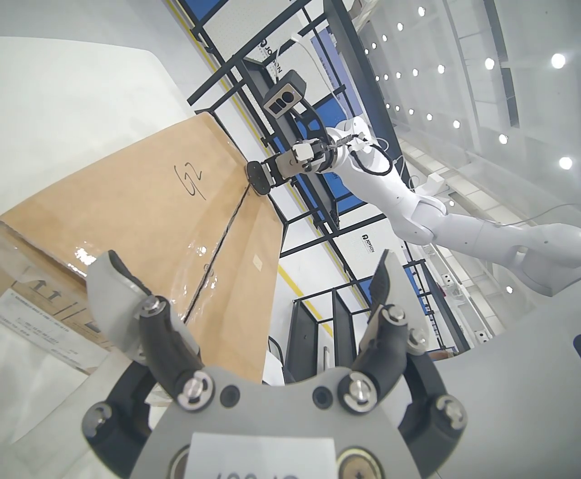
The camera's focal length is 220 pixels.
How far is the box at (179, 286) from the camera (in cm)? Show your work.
Actual size ≈ 19.4 cm
Endpoints: (104, 158), (225, 364)
Apparent size = √((225 - 104)² + (364 - 158)²) = 239 px
Distance = focal length × actual size / apparent size = 220 × 19.4 / 239 = 17.9 cm
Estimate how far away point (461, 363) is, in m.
0.373
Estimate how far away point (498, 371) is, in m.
0.307
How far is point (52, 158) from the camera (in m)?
0.261
